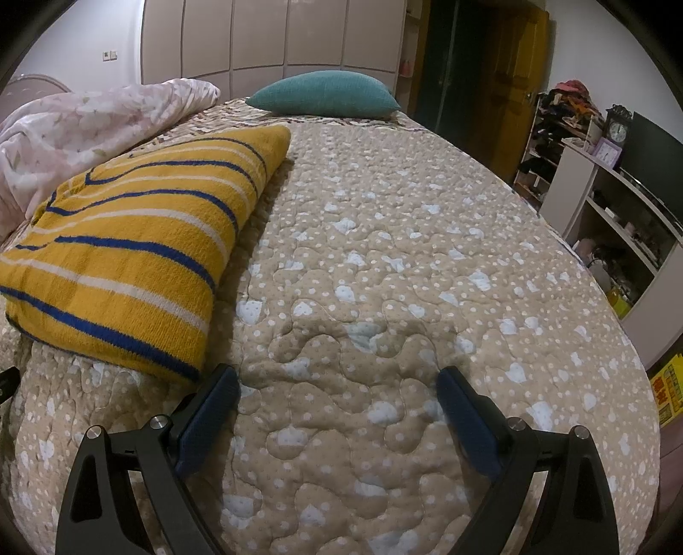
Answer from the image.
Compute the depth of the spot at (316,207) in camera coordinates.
0.205 m.
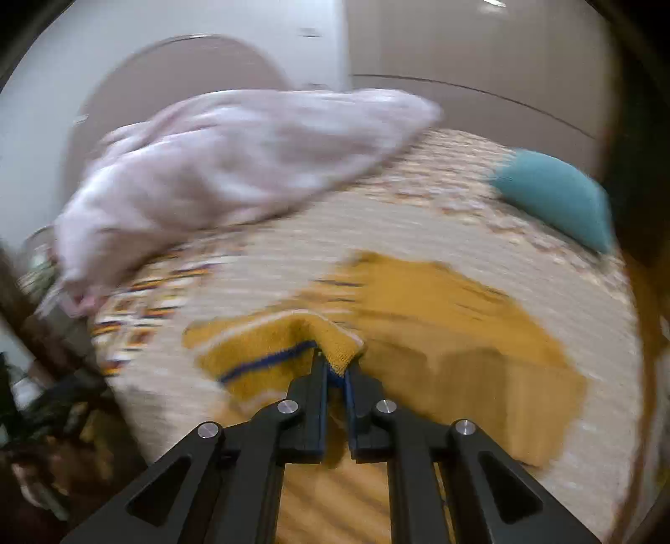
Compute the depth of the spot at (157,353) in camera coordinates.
0.330 m.
